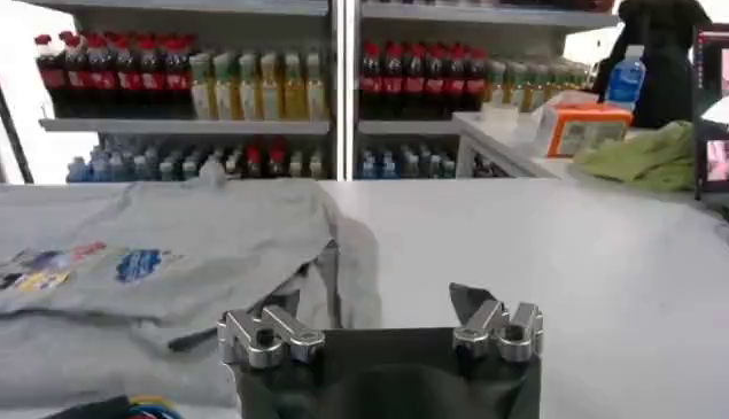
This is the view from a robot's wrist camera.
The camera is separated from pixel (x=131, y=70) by forty-six inches.
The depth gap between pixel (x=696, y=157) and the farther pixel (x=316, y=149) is thirty-seven inches.
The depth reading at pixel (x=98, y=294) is twelve inches.
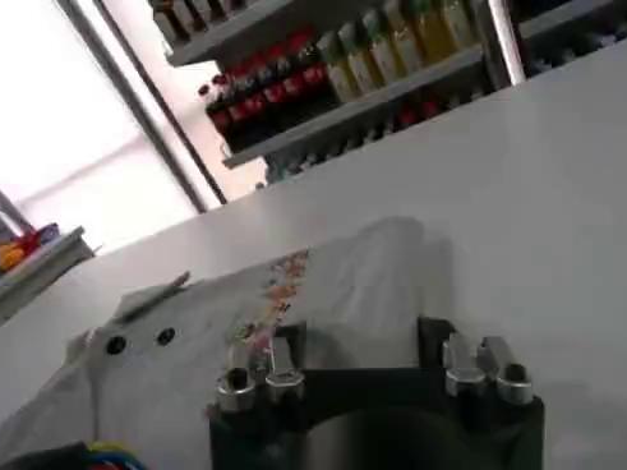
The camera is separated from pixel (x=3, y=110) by ninety-seven inches.
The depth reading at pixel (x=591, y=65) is seventeen inches.
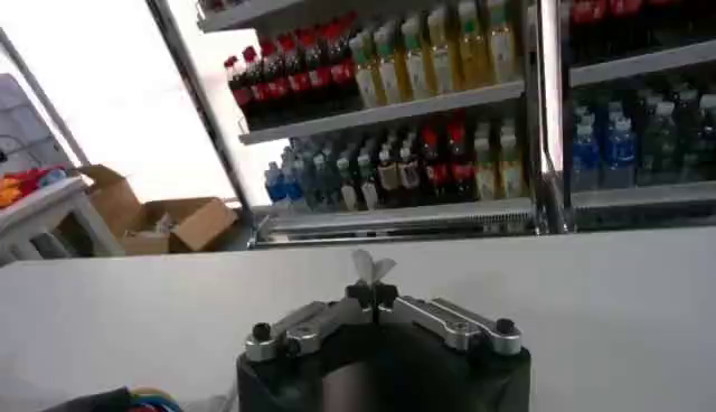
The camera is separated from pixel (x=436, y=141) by forty-two inches.
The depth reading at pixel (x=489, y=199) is forty-three inches.
